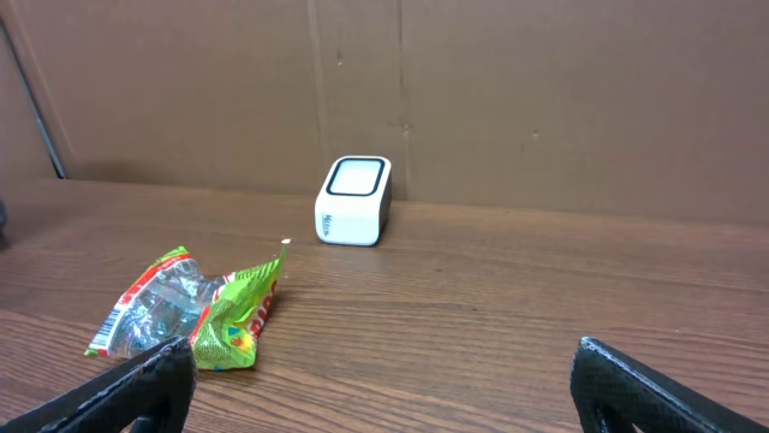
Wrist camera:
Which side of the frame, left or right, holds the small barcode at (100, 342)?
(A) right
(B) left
B
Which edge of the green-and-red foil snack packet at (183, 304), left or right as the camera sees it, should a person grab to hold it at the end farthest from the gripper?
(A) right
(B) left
B
